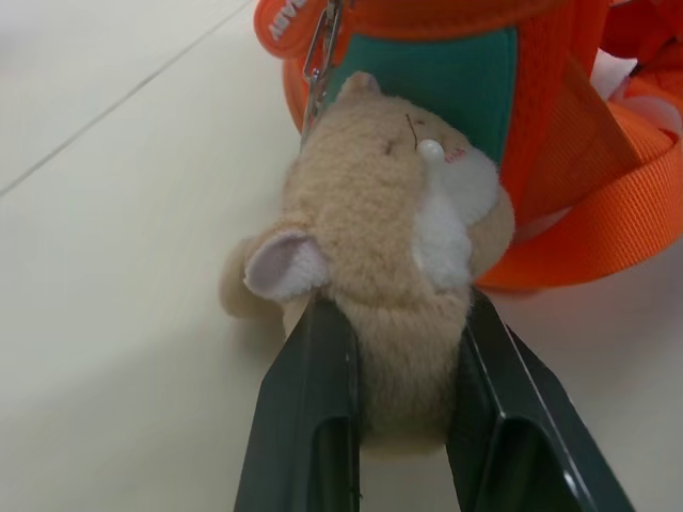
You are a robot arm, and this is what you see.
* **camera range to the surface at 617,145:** 10.2 centimeters
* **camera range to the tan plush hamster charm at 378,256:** 7.0 centimeters
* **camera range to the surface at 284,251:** 7.1 centimeters
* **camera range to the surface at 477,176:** 8.2 centimeters
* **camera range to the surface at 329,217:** 7.6 centimeters
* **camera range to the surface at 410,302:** 6.8 centimeters
